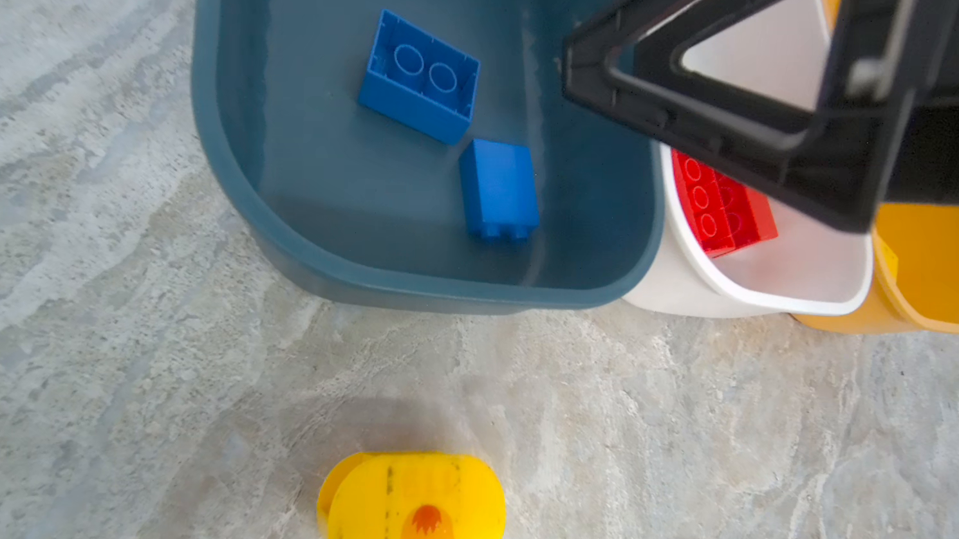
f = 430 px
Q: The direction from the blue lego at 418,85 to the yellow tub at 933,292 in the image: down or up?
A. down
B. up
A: A. down
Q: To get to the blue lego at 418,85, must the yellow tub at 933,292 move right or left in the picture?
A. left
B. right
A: A. left
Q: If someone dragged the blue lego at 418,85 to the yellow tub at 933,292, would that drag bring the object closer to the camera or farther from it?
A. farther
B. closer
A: A. farther
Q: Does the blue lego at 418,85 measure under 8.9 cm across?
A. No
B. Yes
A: B. Yes
